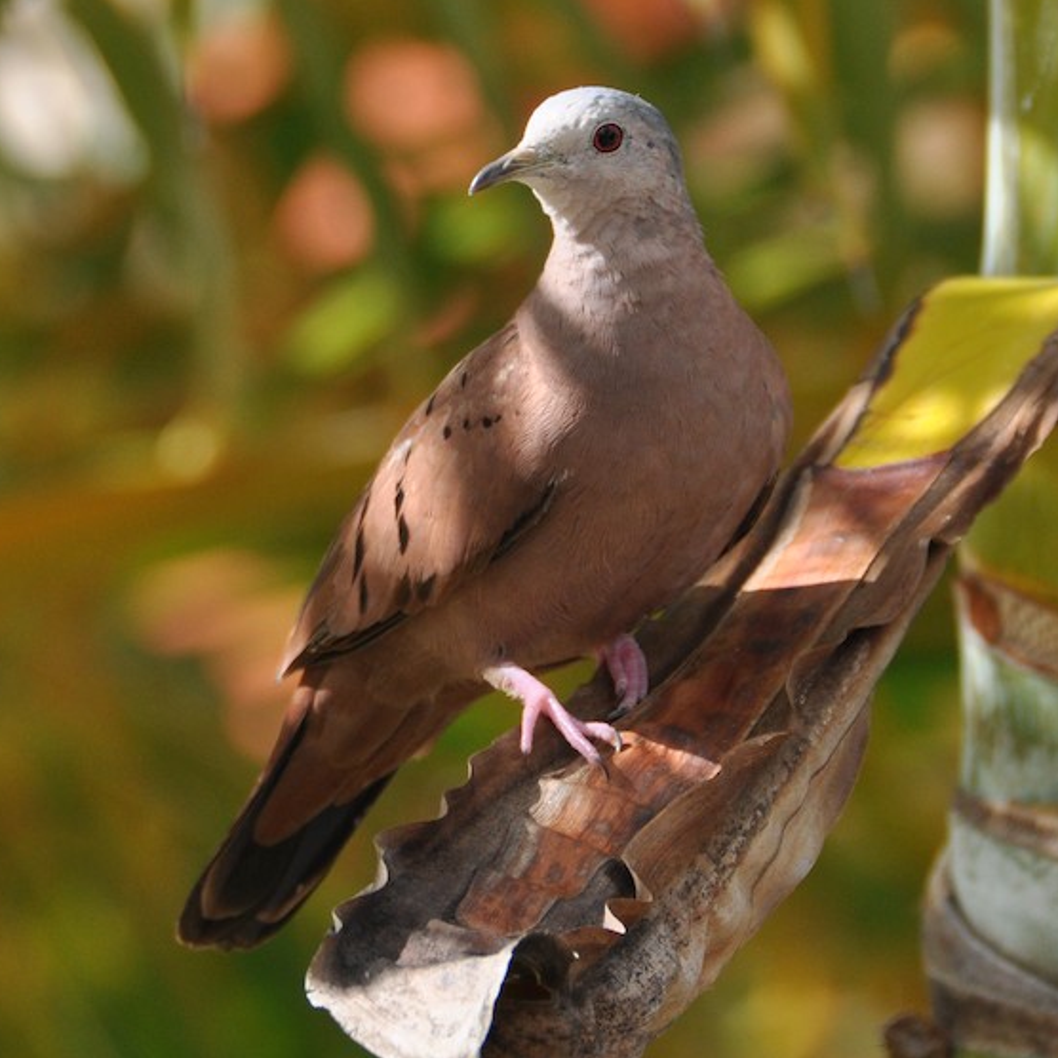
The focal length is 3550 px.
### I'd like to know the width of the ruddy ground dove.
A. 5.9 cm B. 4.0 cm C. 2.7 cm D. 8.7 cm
A

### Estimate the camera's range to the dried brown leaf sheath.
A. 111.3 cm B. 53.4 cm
B

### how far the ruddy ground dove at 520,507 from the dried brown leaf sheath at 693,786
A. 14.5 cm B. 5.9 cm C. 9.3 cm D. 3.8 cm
A

